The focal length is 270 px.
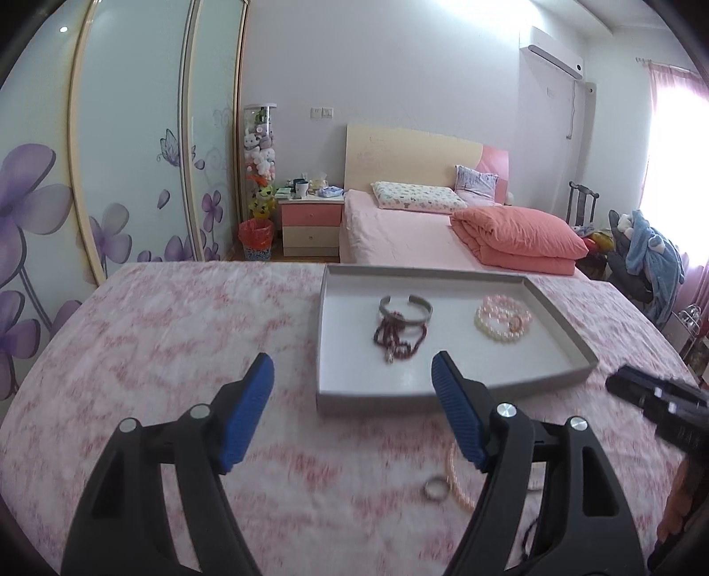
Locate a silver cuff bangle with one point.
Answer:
(406, 308)

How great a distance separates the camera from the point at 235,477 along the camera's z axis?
0.15 metres

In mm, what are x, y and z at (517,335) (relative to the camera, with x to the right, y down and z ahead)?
(210, 59, 301)

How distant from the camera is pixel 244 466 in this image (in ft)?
0.53

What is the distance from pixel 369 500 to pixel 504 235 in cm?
123.2

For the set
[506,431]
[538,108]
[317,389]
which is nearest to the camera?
[506,431]

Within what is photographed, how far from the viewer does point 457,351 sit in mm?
286

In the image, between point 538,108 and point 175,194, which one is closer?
point 175,194

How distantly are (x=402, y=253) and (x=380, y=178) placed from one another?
3.612ft

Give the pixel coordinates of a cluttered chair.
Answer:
(643, 257)

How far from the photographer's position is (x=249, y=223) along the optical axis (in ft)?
6.29

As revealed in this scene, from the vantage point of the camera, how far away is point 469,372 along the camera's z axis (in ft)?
0.85

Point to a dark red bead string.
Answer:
(395,340)

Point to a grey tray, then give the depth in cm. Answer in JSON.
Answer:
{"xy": [355, 401], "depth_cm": 19.7}

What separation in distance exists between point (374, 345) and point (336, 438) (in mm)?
116

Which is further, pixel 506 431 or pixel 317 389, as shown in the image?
pixel 317 389

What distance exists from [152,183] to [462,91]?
92.96 inches

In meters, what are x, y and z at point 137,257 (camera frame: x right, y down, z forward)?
(-0.895, -0.130, 0.857)

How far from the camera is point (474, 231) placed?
4.414 feet

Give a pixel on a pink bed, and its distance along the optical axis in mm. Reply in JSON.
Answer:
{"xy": [412, 235], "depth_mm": 1420}

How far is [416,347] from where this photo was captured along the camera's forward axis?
0.936 ft

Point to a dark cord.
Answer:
(528, 532)

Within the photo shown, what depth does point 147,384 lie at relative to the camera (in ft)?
0.67
